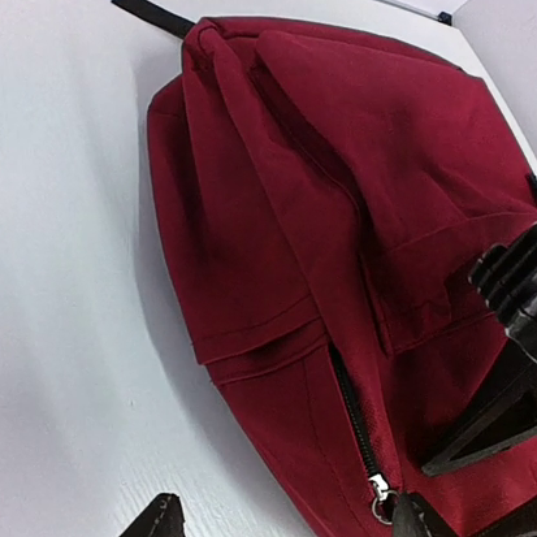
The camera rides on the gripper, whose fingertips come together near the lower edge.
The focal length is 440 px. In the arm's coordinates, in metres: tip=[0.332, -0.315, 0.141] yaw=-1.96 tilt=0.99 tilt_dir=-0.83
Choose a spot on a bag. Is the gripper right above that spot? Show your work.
Bag: at (306, 204)
Going straight down, the gripper lands at: (146, 482)
Gap right in the image ≈ 0.027 m
Gap up in the image ≈ 0.111 m
Image right, in the arm's axes = (cos(yaw), sin(yaw)) = (cos(-1.96), sin(-1.96)) = (-0.379, -0.925)
Image up, in the arm's axes = (-sin(yaw), cos(yaw)) = (0.925, -0.379)
Move = gap right × image right + gap up × image up = 0.027 × (-0.379, -0.925) + 0.111 × (0.925, -0.379) = (0.092, -0.067) m
Target = tip + move = (0.332, -0.315) + (0.092, -0.067) = (0.424, -0.382) m
Distance to move = √(0.092² + (-0.067)²) = 0.114 m
Lined up (within 0.02 m)? 0.114 ≥ 0.02, so no
